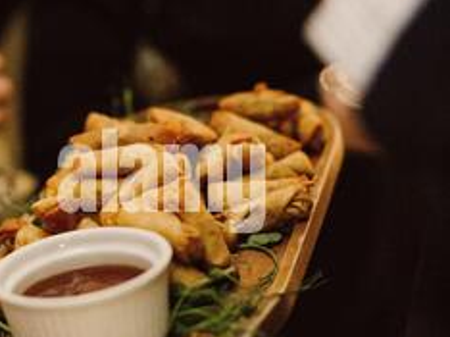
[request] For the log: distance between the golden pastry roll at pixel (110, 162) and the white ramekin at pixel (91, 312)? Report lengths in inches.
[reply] My estimate is 5.0 in.
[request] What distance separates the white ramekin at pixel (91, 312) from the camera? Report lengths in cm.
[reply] Its depth is about 74.2 cm.
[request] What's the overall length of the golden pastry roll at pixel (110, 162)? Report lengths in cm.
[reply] Maybe 6.9 cm.
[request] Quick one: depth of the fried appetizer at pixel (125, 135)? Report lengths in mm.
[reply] The fried appetizer at pixel (125, 135) sits about 873 mm away.
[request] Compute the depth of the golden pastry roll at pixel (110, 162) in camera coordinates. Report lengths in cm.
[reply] Close to 84.6 cm.
